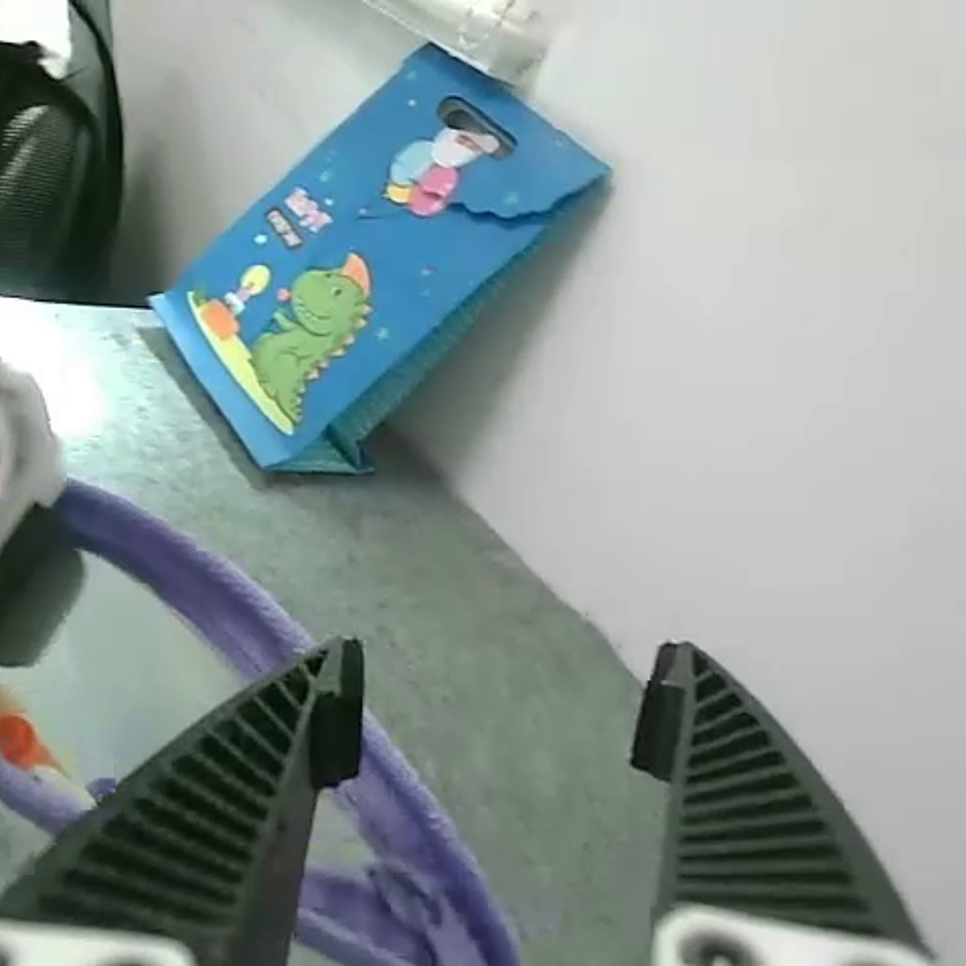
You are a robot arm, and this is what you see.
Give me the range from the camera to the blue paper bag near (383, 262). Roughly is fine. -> Its depth is about 53 cm.
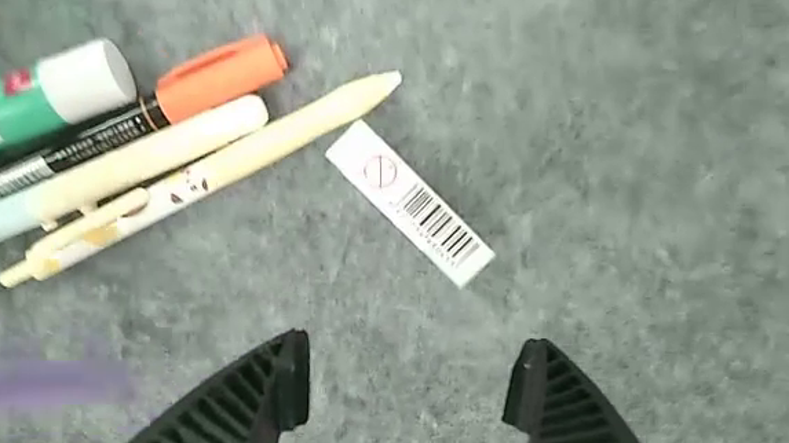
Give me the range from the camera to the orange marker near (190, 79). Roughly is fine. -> Its depth is about 19 cm.
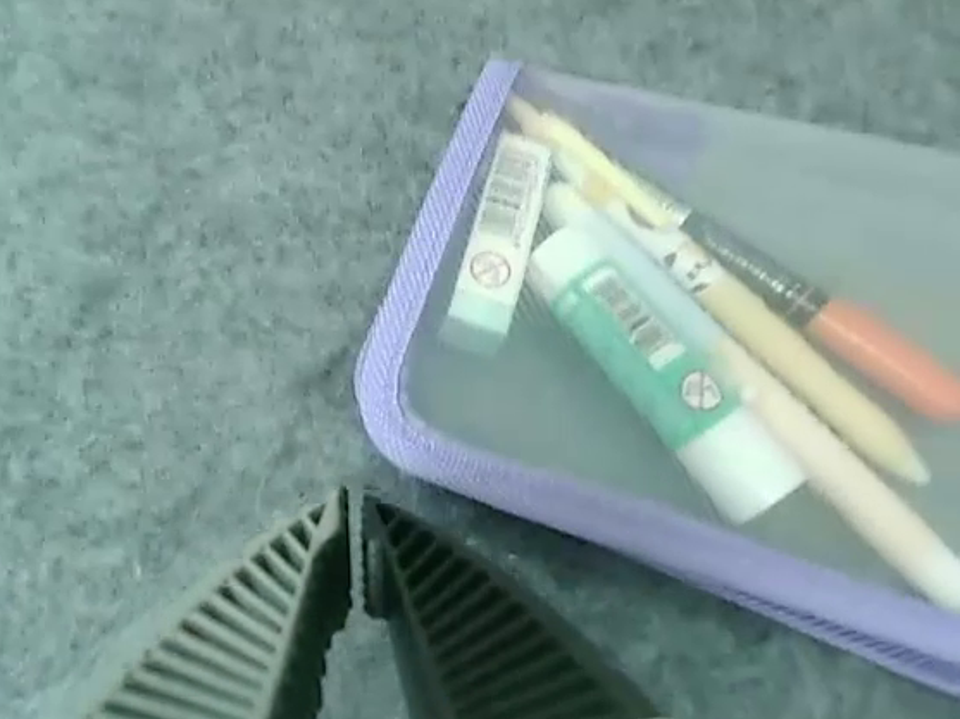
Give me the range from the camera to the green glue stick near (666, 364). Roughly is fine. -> Its depth is about 20 cm.
